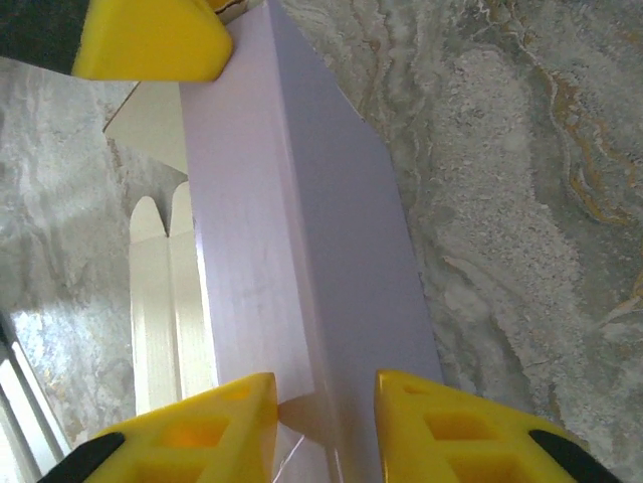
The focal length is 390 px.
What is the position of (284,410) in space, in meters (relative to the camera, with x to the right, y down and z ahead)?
(-0.009, 0.039, 0.091)

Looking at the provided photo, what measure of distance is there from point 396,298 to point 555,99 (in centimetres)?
14.7

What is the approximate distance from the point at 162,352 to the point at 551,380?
0.824 feet

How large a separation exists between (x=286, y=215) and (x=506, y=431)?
6.5 centimetres

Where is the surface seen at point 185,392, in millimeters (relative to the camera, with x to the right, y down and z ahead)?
(-96, 106, 273)

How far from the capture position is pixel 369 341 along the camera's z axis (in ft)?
0.384

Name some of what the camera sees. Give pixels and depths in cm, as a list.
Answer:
- paper box (291,231): 9.9 cm

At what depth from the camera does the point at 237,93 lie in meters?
0.117

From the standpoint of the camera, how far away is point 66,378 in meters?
0.327

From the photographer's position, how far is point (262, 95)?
0.366 ft

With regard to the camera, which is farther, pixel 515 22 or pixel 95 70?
pixel 515 22

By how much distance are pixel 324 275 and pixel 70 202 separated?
1.167 feet

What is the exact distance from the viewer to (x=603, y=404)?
0.180 meters

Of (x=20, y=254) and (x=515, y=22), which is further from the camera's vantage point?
(x=20, y=254)

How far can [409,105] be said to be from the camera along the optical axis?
24.3 centimetres

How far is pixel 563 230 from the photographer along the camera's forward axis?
19.8 cm

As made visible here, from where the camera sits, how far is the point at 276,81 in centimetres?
11.1

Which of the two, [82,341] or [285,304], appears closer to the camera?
[285,304]
